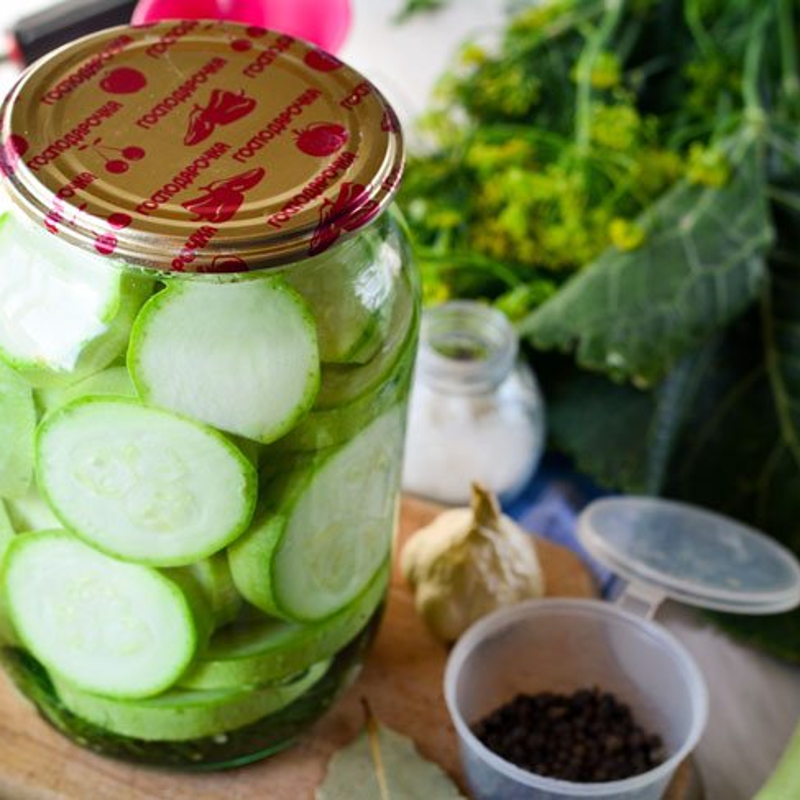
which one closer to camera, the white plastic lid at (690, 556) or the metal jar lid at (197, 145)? the metal jar lid
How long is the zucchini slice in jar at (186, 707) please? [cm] around 5.7 centimeters
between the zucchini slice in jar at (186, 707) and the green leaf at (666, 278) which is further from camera the green leaf
